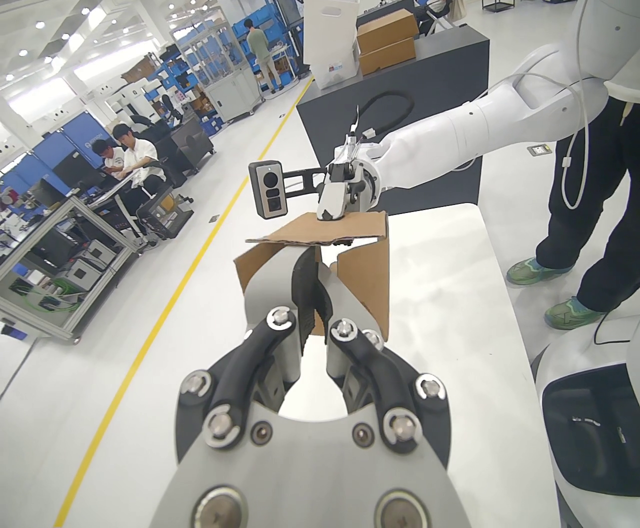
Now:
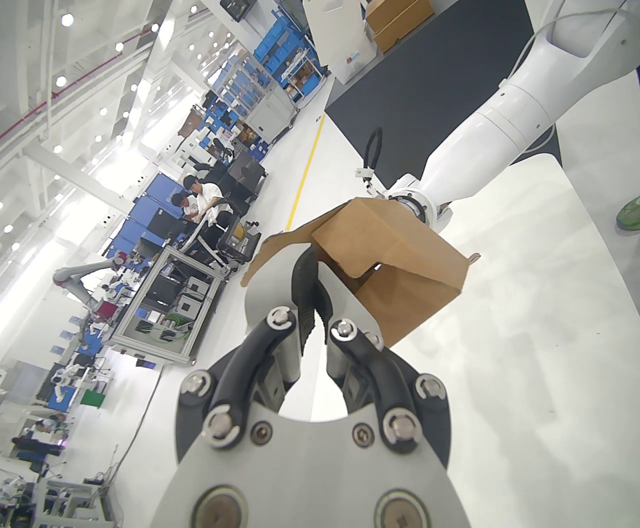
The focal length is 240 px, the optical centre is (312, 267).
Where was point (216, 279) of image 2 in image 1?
[126, 249]
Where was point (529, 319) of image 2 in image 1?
[438, 332]
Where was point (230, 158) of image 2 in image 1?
[176, 121]
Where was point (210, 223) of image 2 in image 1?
[134, 184]
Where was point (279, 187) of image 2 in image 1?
[225, 169]
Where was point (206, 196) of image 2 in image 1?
[137, 153]
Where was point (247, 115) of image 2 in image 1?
[208, 85]
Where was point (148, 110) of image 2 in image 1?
[93, 41]
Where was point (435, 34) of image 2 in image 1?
[410, 76]
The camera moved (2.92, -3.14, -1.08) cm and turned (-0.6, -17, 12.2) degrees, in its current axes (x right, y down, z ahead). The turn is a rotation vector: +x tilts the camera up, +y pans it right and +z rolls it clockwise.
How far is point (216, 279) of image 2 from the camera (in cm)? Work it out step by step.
Match in image 1: (126, 249)
Lens distortion: too large to triangulate
Depth by eye: about 321.9 cm
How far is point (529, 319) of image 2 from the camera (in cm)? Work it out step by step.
Match in image 1: (438, 332)
Lens distortion: too large to triangulate
Depth by eye: about 37.4 cm
